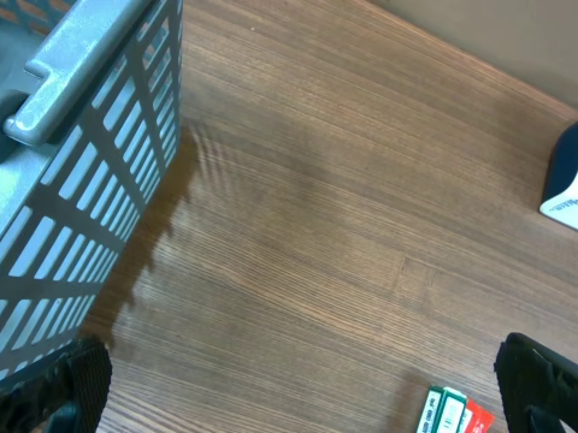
Please report the distance between the lens and the spot at pixel (224, 379). (Unit: centimetres) Answer: 36.1
Please tell me the depth of the spot at pixel (352, 380) as seen from the camera. (Unit: centimetres) Answer: 37.5
At what distance from the camera does the spot at pixel (564, 60) appear? (Unit: centimetres) Answer: 44.8
Q: distance between the spot at pixel (352, 380) and the spot at pixel (251, 347)? (Unit: centimetres) Answer: 10.4
Please tell me the depth of the spot at pixel (342, 178) as seen from the camera. (Unit: centimetres) Answer: 42.2
Range to the spot at pixel (251, 347)? (Unit: centimetres) Answer: 37.0
